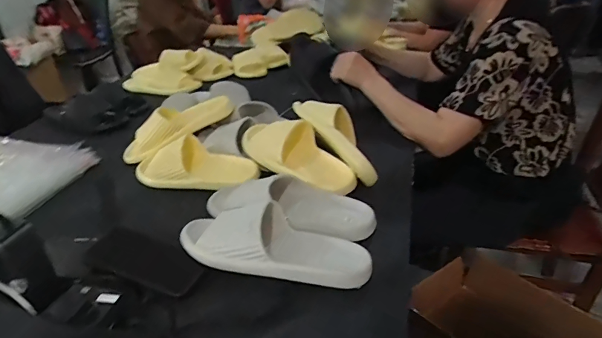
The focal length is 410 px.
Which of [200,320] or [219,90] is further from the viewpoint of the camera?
[219,90]

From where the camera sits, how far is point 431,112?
0.945m

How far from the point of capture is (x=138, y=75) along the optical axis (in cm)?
143.8

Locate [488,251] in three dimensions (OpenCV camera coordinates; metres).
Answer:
(0.541, 0.240, 1.196)

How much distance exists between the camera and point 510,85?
901mm

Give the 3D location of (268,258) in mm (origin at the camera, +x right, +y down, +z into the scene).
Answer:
(-42, 115, 534)

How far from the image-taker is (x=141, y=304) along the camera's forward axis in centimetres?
51.2

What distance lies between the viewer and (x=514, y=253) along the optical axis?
1202 millimetres

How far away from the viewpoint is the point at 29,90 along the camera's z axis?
1777 millimetres

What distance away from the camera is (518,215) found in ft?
3.590

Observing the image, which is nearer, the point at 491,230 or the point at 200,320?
the point at 200,320

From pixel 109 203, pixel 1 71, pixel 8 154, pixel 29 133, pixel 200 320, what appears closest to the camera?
pixel 200 320

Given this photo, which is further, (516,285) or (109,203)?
(516,285)

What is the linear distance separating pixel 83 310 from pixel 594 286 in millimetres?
1392

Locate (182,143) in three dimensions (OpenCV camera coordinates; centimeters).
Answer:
(-22.9, -4.8, 79.7)

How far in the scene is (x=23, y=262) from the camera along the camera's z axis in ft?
1.655

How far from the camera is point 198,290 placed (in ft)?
1.746

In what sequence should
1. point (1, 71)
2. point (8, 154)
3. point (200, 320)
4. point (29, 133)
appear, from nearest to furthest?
point (200, 320) → point (8, 154) → point (29, 133) → point (1, 71)

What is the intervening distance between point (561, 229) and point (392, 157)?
22.42 inches

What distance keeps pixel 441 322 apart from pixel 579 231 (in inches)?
17.80

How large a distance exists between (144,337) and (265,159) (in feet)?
1.310

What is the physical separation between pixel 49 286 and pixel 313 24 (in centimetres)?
209.5

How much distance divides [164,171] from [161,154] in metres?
0.038
